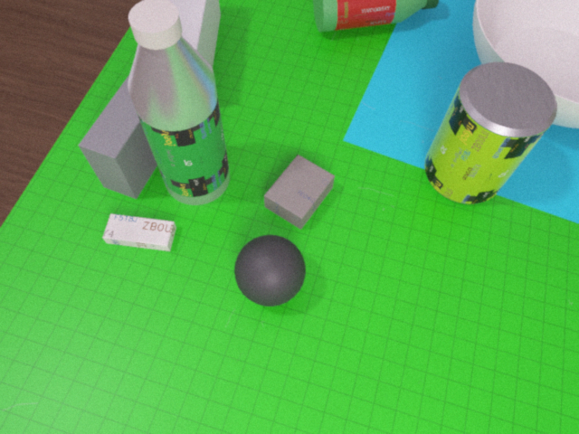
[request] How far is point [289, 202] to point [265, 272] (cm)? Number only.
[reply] 8.5
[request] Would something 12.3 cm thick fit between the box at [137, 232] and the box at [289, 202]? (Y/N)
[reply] N
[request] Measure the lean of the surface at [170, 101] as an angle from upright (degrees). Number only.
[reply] 25
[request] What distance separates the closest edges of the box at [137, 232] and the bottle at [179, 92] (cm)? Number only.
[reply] 2.5
